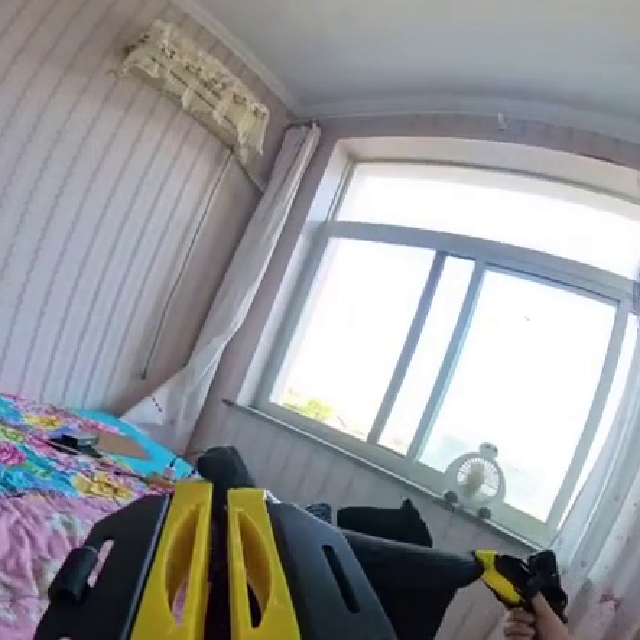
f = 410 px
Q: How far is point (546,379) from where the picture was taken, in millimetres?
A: 2616
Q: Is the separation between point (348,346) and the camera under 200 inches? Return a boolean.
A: True
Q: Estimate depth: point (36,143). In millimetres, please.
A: 2305
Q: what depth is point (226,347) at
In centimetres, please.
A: 352.3
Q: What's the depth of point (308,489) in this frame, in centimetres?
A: 281.3
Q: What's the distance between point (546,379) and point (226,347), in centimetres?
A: 252.2
